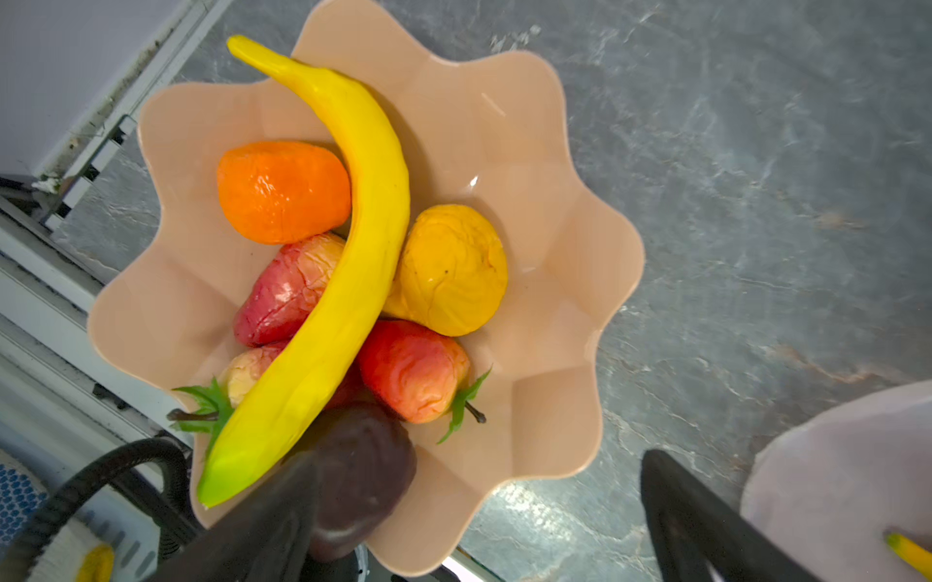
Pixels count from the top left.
Query: When laying out callouts, which side of the banana, left or right, is farther from the gripper?
Result: Left.
Query: Which side of the banana is its near side to the gripper, left or right, as the camera sees it?
Result: Right.
